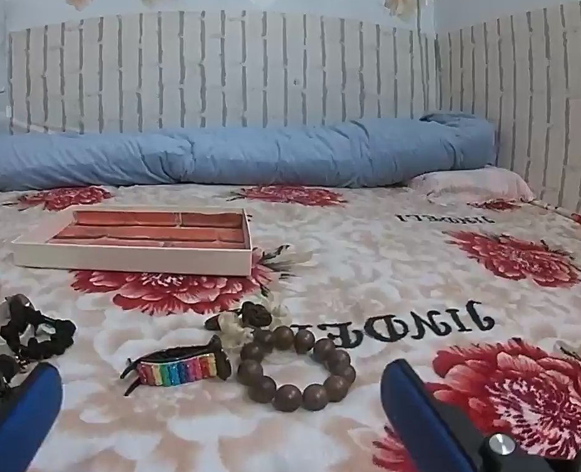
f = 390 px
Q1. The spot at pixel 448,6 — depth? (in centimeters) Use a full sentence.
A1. Looking through the camera, the spot at pixel 448,6 is about 136.7 centimeters away.

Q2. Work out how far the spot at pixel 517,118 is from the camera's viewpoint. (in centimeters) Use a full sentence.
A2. Seen from the camera, the spot at pixel 517,118 lies at a depth of 110.5 centimeters.

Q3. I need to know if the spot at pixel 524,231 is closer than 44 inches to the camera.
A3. Yes.

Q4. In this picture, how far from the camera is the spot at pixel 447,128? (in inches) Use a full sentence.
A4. The depth of the spot at pixel 447,128 is 45.7 inches.

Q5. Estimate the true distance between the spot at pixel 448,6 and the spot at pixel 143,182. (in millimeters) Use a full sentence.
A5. The straight-line distance between the spot at pixel 448,6 and the spot at pixel 143,182 is 1451 millimeters.

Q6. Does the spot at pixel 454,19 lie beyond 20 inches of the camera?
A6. Yes.

